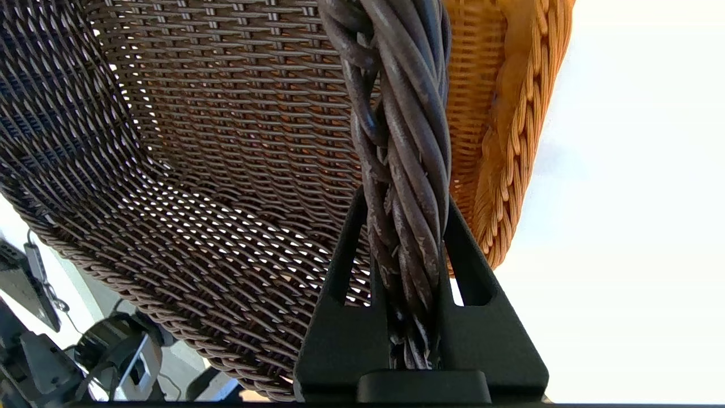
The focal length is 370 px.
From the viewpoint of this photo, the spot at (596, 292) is 32 centimeters away.
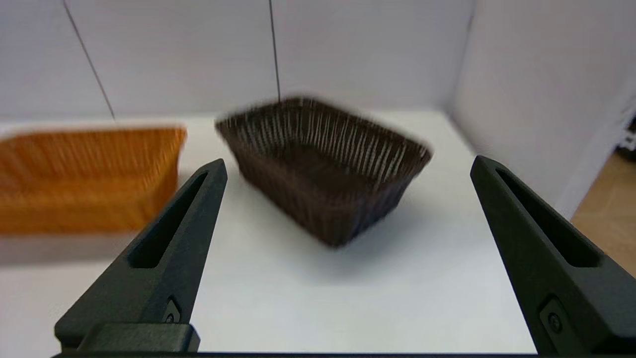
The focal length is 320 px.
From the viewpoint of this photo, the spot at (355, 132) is 54 centimeters away.
